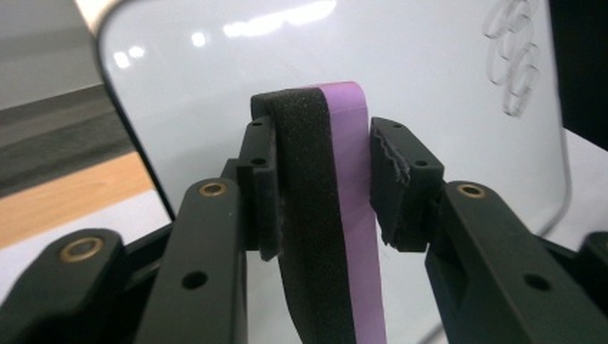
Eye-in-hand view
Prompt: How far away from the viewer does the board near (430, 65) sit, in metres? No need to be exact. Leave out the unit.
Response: 0.24

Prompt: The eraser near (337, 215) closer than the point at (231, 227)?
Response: no

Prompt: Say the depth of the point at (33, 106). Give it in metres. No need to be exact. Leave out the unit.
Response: 1.26

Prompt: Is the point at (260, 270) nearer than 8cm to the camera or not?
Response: no

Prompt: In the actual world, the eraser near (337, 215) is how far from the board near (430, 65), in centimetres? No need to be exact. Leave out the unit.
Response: 19

